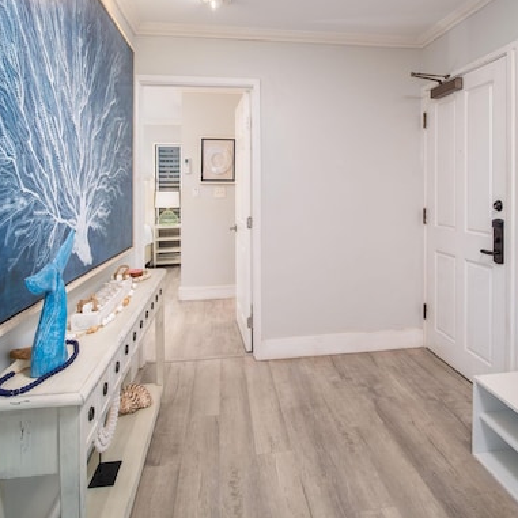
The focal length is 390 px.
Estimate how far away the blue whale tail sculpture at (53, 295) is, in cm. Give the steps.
Edges: (67, 235), (60, 366)
Physical size ≈ 35.3 cm
Size in pixels = √((67 − 60)² + (366 − 235)²) = 131 px
Distance from the camera = focal length × physical size ÷ size in pixels = 390 × 35.3 ÷ 131 = 105.1 cm
